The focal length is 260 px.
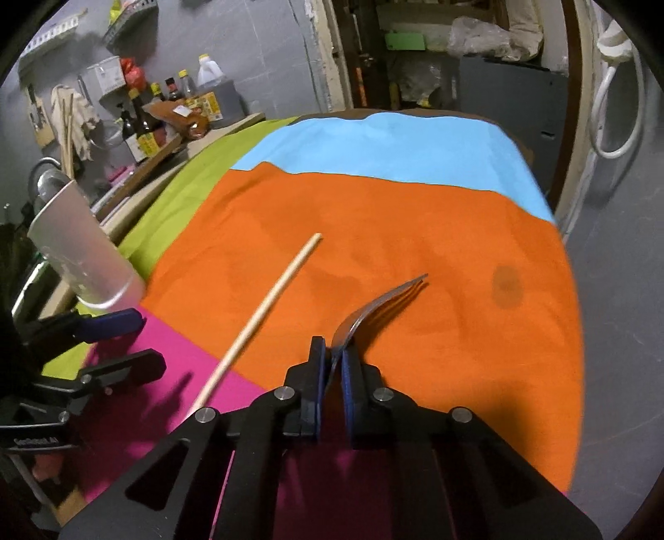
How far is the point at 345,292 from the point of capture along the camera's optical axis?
15.0 cm

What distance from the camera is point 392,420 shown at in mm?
68

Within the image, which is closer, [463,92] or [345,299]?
[345,299]

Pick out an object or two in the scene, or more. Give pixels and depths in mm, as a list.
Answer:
- wooden chopstick (266, 305): 152 mm
- metal fork (374, 305): 126 mm

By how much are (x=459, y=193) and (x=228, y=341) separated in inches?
7.90

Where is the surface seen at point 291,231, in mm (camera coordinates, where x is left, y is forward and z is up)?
(30, 196, 36)

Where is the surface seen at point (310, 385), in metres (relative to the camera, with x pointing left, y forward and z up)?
(0.007, 0.085, -0.038)

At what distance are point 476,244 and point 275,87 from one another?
0.70 meters

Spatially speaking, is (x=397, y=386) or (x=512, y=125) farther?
(x=512, y=125)

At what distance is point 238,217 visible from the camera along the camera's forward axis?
22.1 centimetres

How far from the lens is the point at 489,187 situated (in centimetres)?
17.6

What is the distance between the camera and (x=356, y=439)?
66 millimetres

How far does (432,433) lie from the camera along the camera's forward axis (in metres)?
0.06

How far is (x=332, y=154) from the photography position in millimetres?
258

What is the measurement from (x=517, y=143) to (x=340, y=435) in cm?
43.9

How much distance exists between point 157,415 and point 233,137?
46.9cm

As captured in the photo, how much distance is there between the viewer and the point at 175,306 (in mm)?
171

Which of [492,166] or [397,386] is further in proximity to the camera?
[492,166]
